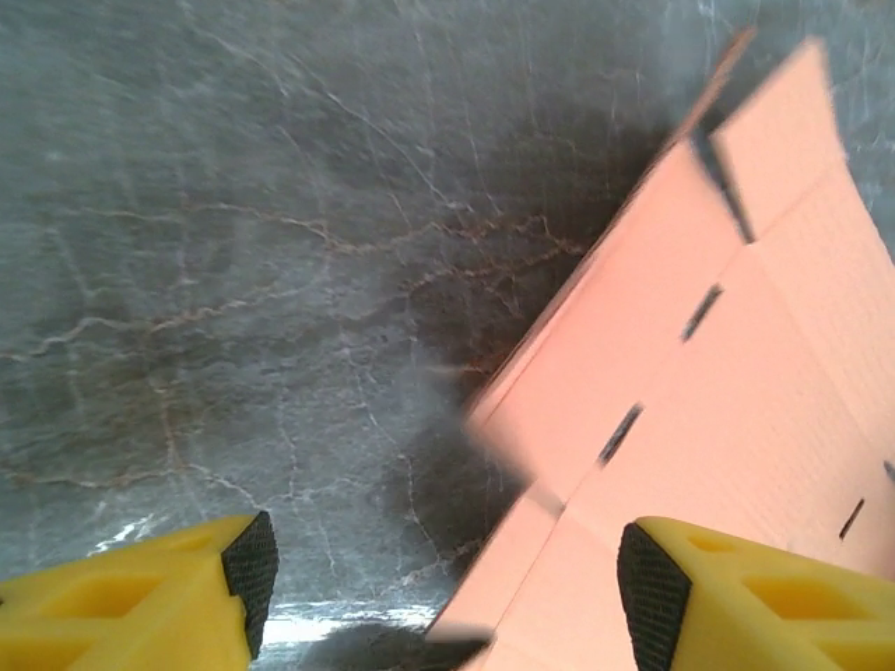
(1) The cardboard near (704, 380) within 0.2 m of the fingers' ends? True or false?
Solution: True.
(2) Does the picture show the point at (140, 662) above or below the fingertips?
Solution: Below.
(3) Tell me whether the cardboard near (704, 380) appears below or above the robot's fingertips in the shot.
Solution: Above.
